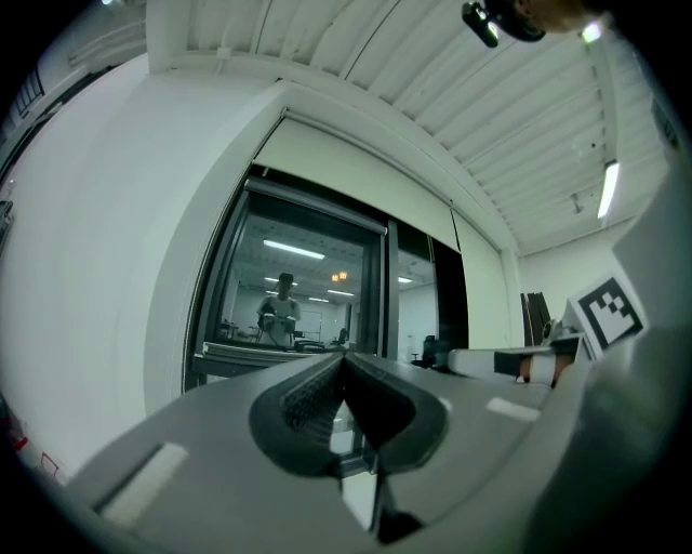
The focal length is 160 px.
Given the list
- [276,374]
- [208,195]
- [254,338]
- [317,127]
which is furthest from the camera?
[317,127]

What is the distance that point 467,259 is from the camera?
49.36 inches

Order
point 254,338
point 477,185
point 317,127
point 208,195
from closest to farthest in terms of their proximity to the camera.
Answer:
point 208,195
point 254,338
point 317,127
point 477,185

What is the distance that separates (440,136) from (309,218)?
1347 mm

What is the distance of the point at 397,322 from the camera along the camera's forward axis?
73.9cm

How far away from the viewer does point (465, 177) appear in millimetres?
1235

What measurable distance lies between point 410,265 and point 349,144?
41.25 inches

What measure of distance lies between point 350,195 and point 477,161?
4.753 feet

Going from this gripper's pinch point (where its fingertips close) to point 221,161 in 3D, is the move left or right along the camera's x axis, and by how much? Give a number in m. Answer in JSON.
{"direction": "left", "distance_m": 0.399}

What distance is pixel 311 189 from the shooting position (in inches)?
28.79

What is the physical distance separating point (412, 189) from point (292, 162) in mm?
881

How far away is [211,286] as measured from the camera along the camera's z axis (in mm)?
478

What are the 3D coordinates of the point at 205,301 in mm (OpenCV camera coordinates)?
(-476, 88, 458)

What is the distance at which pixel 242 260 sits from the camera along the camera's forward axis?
2.072ft

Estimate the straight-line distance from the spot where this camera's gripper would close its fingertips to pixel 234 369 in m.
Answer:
0.588

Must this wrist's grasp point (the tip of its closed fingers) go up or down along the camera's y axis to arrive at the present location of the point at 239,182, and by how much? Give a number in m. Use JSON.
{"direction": "up", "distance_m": 0.452}

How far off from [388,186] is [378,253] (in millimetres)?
490

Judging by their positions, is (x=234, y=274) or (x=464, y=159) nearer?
(x=234, y=274)

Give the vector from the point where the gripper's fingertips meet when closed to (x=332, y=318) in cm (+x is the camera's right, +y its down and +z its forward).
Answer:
(-6.5, 15.0, 64.6)

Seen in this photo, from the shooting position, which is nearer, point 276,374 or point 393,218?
point 276,374

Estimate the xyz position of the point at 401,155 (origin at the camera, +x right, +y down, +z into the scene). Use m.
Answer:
(0.429, -0.909, 1.025)

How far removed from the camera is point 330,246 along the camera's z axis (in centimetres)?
83.2

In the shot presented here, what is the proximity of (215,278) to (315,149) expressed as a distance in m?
0.833

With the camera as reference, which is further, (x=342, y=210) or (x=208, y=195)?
(x=342, y=210)

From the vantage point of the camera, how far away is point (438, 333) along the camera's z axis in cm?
122.5

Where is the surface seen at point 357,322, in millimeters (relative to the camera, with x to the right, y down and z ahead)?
(64, 236, 794)

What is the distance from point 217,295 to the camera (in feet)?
1.695
